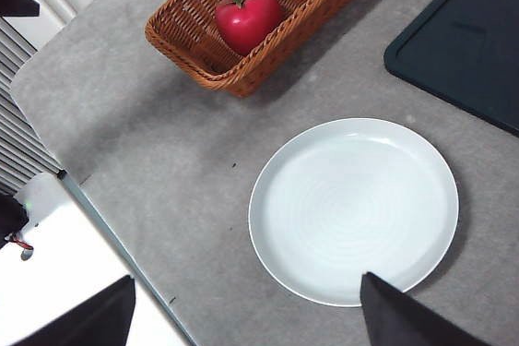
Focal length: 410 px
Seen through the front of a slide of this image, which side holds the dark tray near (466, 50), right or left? right
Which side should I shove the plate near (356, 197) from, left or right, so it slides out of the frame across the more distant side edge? right
